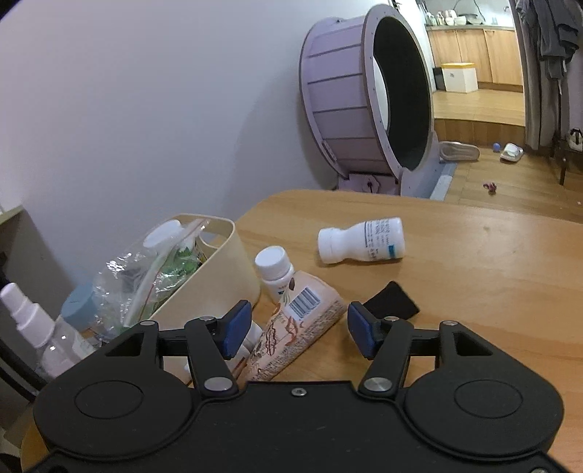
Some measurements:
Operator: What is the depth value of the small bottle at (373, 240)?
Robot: 213 millimetres
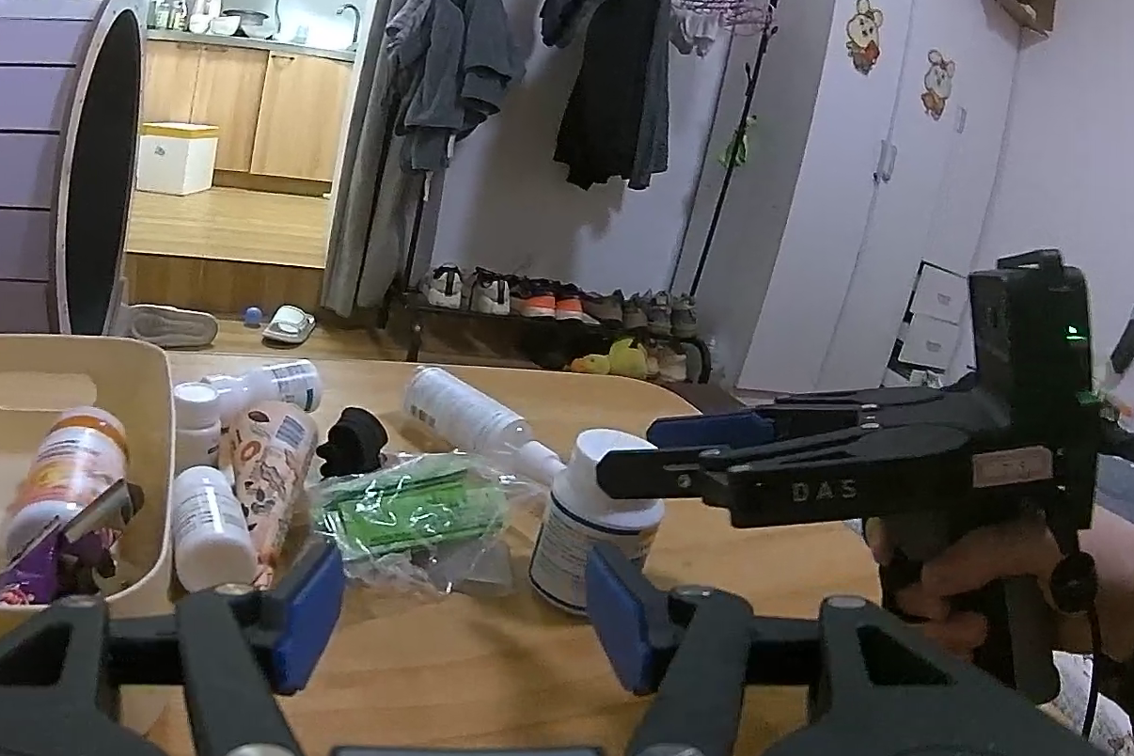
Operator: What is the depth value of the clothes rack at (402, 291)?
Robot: 2056 millimetres
